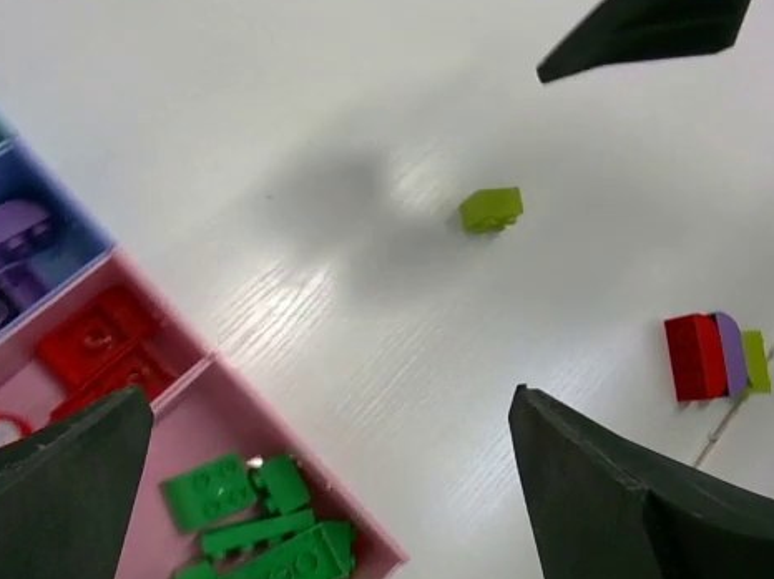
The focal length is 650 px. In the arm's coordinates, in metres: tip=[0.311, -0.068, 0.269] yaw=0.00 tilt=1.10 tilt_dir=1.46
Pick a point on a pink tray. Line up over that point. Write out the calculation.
Pink tray: pixel (208, 417)
Where the gripper would land: (252, 441)
Offset right in the picture ≈ -0.027 m
Offset up in the picture ≈ 0.014 m
Picture right, in the arm's axes = (cos(yaw), sin(yaw)) = (cos(0.00), sin(0.00)) = (1.000, 0.000)
Picture up, in the arm's axes = (-sin(yaw), cos(yaw)) = (0.000, 1.000)
Move = offset right × picture right + offset up × picture up = -0.027 × (1.000, 0.000) + 0.014 × (0.000, 1.000) = (-0.027, 0.014) m
Goal = tip + move = (0.311, -0.068) + (-0.027, 0.014) = (0.284, -0.054) m
Distance to move = √((-0.027)² + 0.014²) = 0.030 m
Already lined up (within 0.02 m)? 0.030 ≥ 0.02, so no
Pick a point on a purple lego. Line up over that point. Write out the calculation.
Purple lego: pixel (2, 238)
Where the gripper would land: (252, 441)
Offset right in the picture ≈ -0.141 m
Offset up in the picture ≈ 0.107 m
Picture right, in the arm's axes = (cos(yaw), sin(yaw)) = (cos(0.00), sin(0.00)) = (1.000, 0.000)
Picture up, in the arm's axes = (-sin(yaw), cos(yaw)) = (0.000, 1.000)
Move = offset right × picture right + offset up × picture up = -0.141 × (1.000, 0.000) + 0.107 × (0.000, 1.000) = (-0.141, 0.107) m
Goal = tip + move = (0.311, -0.068) + (-0.141, 0.107) = (0.170, 0.039) m
Distance to move = √((-0.141)² + 0.107²) = 0.177 m
Already lined up (within 0.02 m)? 0.177 ≥ 0.02, so no
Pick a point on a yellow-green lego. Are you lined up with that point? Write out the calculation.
Yellow-green lego: pixel (489, 209)
Where the gripper would land: (252, 441)
Offset right in the picture ≈ 0.152 m
Offset up in the picture ≈ 0.154 m
Picture right, in the arm's axes = (cos(yaw), sin(yaw)) = (cos(0.00), sin(0.00)) = (1.000, 0.000)
Picture up, in the arm's axes = (-sin(yaw), cos(yaw)) = (0.000, 1.000)
Move = offset right × picture right + offset up × picture up = 0.152 × (1.000, 0.000) + 0.154 × (0.000, 1.000) = (0.152, 0.154) m
Goal = tip + move = (0.311, -0.068) + (0.152, 0.154) = (0.463, 0.086) m
Distance to move = √(0.152² + 0.154²) = 0.216 m
Lined up (within 0.02 m)? 0.216 ≥ 0.02, so no
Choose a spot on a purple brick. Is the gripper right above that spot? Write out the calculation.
Purple brick: pixel (728, 329)
Where the gripper would land: (252, 441)
Offset right in the picture ≈ 0.343 m
Offset up in the picture ≈ 0.081 m
Picture right, in the arm's axes = (cos(yaw), sin(yaw)) = (cos(0.00), sin(0.00)) = (1.000, 0.000)
Picture up, in the arm's axes = (-sin(yaw), cos(yaw)) = (0.000, 1.000)
Move = offset right × picture right + offset up × picture up = 0.343 × (1.000, 0.000) + 0.081 × (0.000, 1.000) = (0.343, 0.081) m
Goal = tip + move = (0.311, -0.068) + (0.343, 0.081) = (0.654, 0.013) m
Distance to move = √(0.343² + 0.081²) = 0.352 m
Lined up (within 0.02 m)? 0.352 ≥ 0.02, so no
